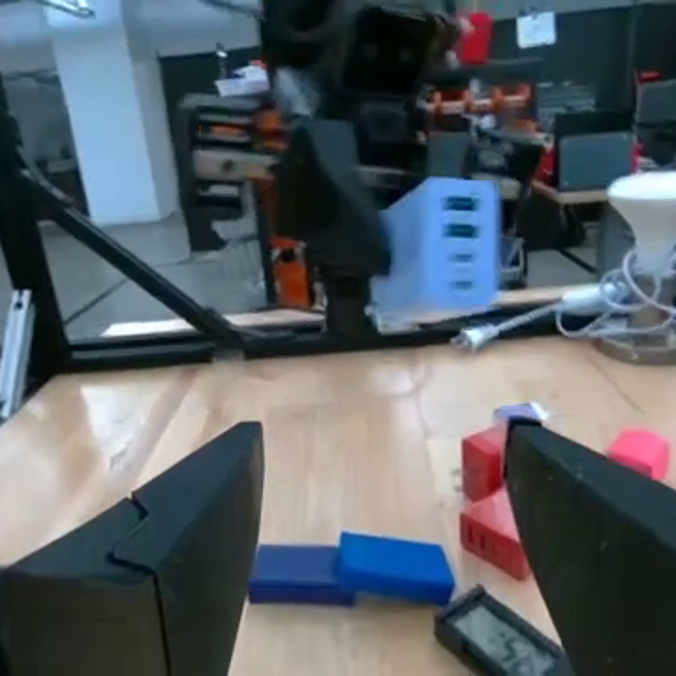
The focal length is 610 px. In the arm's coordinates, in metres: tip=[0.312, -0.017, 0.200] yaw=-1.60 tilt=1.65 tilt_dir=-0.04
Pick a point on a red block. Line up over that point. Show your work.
Red block: at (641, 449)
Spot straight below the gripper: below the image
Error right in the image ≈ 0.186 m
Error up in the image ≈ 0.264 m
Image right, in the arm's axes = (cos(yaw), sin(yaw)) = (cos(-1.60), sin(-1.60)) = (-0.029, -1.000)
Image up, in the arm's axes = (-sin(yaw), cos(yaw)) = (1.000, -0.029)
Move = error right × image right + error up × image up = 0.186 × (-0.029, -1.000) + 0.264 × (1.000, -0.029) = (0.259, -0.194) m
Goal = tip + move = (0.312, -0.017) + (0.259, -0.194) = (0.571, -0.211) m
Length of the move = √(0.259² + (-0.194)²) = 0.324 m
Lined up to begin with (within 0.02 m)? 0.324 ≥ 0.02, so no
